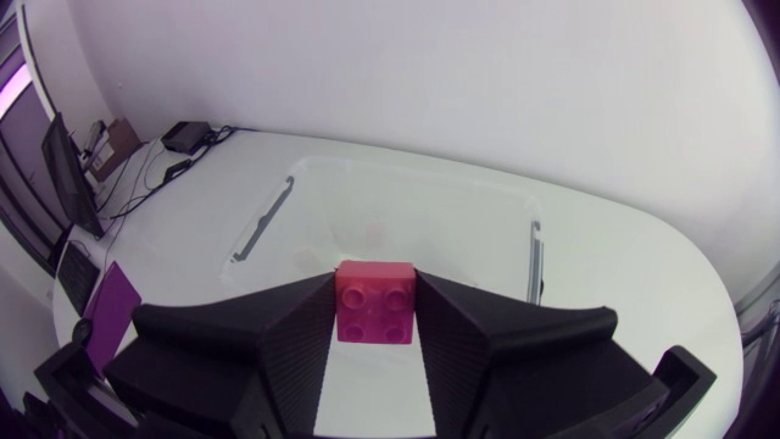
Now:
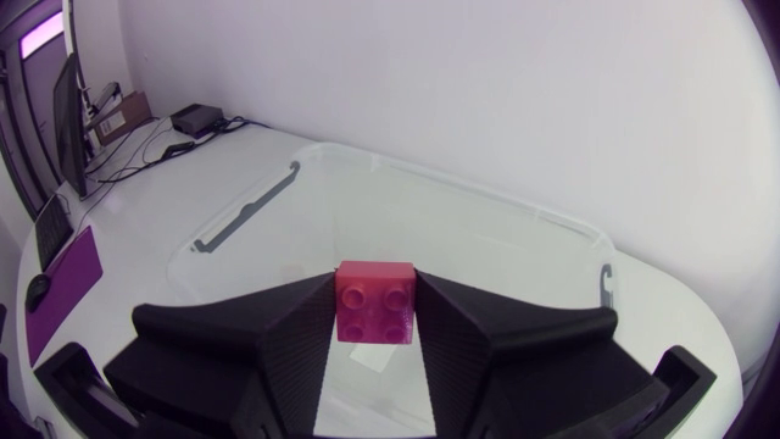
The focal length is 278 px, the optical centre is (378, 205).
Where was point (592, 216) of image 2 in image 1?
[556, 167]
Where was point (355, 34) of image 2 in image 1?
[316, 42]
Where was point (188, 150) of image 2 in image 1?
[186, 168]
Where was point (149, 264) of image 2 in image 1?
[181, 278]
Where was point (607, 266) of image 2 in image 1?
[535, 222]
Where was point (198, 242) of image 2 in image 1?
[235, 254]
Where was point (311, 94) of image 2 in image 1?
[288, 97]
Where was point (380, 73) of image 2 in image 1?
[345, 72]
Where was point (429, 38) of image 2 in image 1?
[381, 37]
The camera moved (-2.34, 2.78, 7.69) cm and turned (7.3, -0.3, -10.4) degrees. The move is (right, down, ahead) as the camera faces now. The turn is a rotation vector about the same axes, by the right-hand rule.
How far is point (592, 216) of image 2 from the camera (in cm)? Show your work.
In image 1: (556, 167)
Lens distortion: too large to triangulate
Depth by eye ~ 37.4 cm
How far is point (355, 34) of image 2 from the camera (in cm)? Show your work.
In image 1: (316, 42)
Lens distortion: too large to triangulate
Depth by eye ~ 41.3 cm
